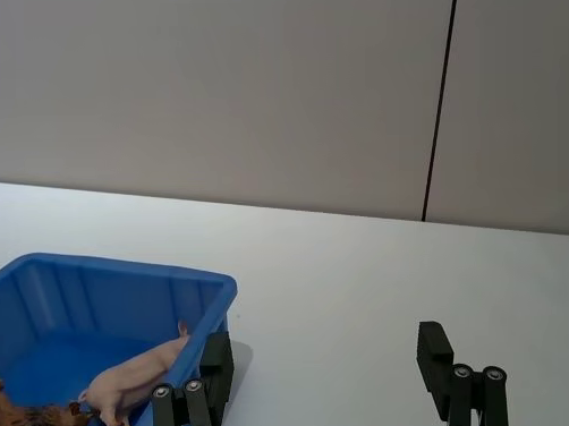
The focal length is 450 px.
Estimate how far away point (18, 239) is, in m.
0.505
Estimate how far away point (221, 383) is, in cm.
15.4
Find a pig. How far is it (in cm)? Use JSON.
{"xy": [124, 386], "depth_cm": 28.8}
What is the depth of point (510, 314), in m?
0.410
